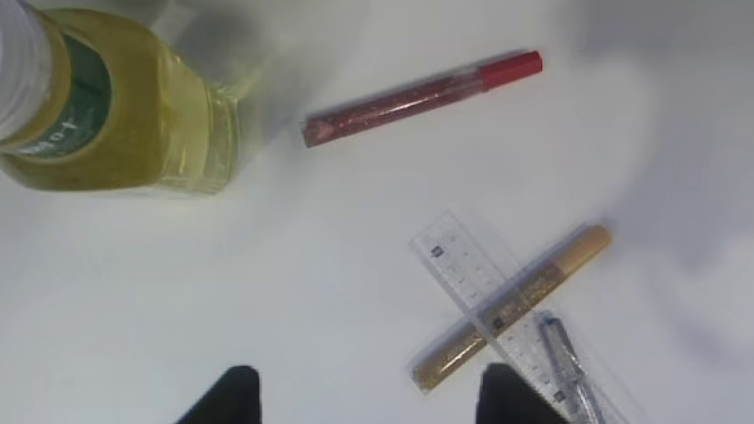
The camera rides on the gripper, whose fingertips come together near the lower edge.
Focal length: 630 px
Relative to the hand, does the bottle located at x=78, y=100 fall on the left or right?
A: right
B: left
B
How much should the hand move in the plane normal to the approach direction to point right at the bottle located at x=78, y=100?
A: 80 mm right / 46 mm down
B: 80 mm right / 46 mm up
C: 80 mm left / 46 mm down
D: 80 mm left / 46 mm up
D
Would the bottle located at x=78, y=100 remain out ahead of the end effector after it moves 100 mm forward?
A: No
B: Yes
A
